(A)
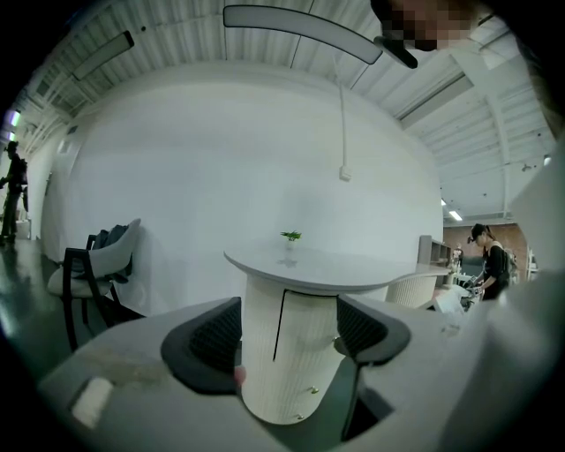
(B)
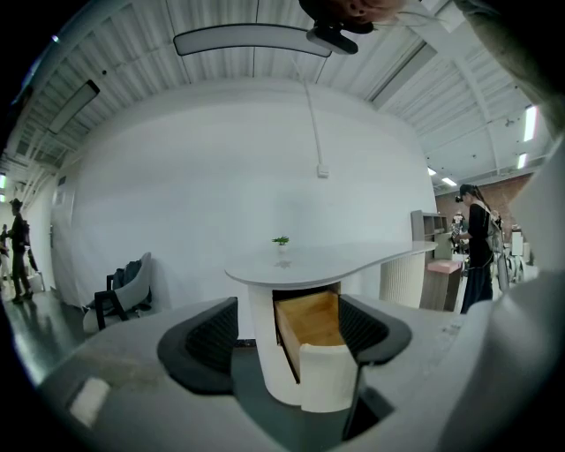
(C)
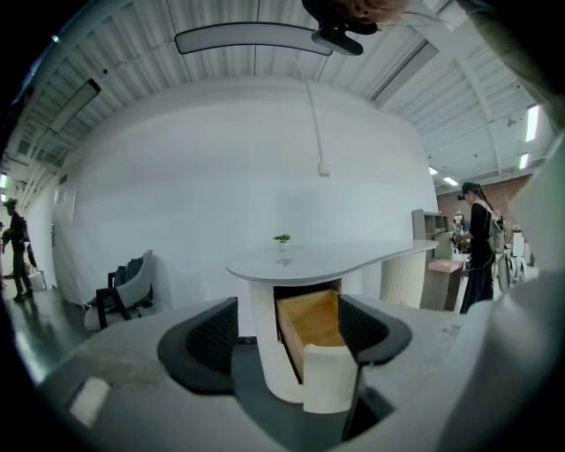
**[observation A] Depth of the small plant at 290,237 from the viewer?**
63.7 cm.

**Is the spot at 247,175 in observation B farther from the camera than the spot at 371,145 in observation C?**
No.

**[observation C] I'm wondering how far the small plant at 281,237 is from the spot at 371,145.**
130.6 cm.

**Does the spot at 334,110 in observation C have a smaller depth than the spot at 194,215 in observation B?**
No.

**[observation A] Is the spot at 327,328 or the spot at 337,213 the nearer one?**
The spot at 327,328.

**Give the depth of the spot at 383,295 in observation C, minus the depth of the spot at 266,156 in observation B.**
-20.6 cm.

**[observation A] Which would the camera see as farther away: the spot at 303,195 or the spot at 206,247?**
The spot at 303,195.

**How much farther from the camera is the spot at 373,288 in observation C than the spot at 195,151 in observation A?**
29.5 cm.

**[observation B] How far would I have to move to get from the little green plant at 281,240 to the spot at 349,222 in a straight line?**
58.3 cm.

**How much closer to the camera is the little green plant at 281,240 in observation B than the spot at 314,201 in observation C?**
19.7 cm.

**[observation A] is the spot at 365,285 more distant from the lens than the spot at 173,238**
No.

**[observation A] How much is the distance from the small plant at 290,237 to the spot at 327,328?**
43.8 cm.

